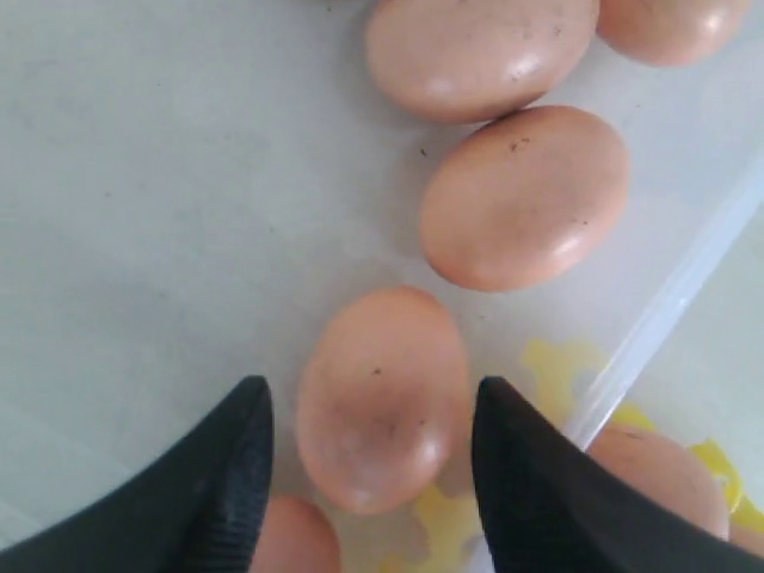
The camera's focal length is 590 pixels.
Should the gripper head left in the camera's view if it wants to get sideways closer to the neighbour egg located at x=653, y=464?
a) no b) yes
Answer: a
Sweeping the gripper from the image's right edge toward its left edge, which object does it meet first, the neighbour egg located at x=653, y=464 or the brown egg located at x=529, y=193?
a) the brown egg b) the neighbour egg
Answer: b
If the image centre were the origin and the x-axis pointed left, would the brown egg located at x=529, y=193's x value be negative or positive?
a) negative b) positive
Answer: a
